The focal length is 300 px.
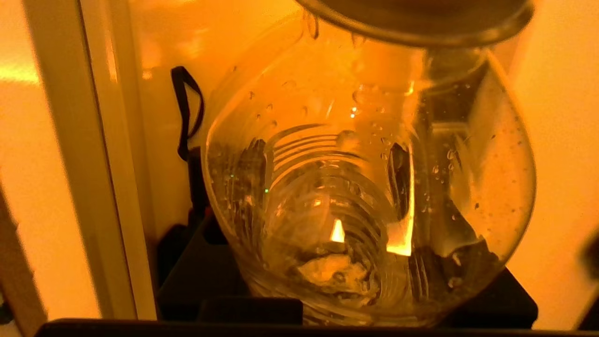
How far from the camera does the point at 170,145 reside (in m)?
0.21

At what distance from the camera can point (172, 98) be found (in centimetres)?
19.9

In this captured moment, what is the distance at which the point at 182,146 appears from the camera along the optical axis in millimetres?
214

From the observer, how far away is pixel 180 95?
19.7 cm
